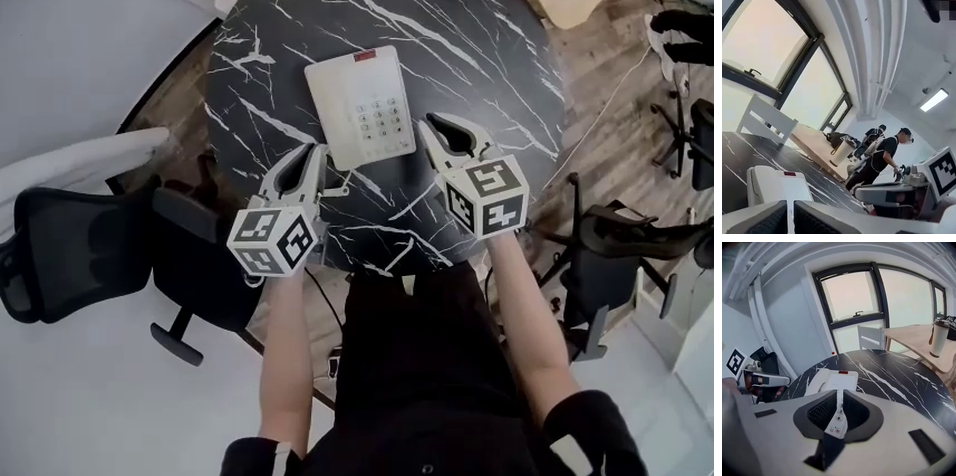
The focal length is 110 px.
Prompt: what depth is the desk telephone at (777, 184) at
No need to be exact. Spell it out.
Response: Fifteen centimetres

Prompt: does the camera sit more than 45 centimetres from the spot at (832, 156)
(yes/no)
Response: Yes

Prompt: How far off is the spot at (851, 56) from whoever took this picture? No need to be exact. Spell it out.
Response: One hundred sixty-four centimetres

